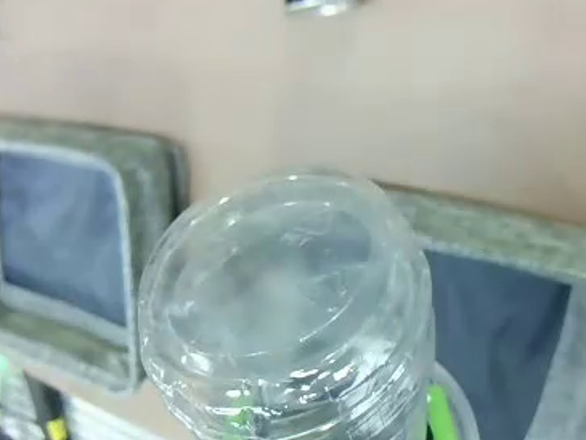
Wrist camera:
In terms of depth, which comes first from the camera: the point at 267,23 or the point at 529,233?
=> The point at 529,233.
How much greater is the camera distance to the point at 66,293 than to the point at 447,158, in cm?
=> 13.3 cm.
The point at 355,156 or the point at 273,426: which one is nearer the camera?
=> The point at 273,426.
Estimate the camera's range to the point at 554,357. (in cm)
=> 35.2 cm.
Estimate how far the point at 267,23 lies from the point at 447,158 in the physical scene. (in cm)
=> 16.1 cm.
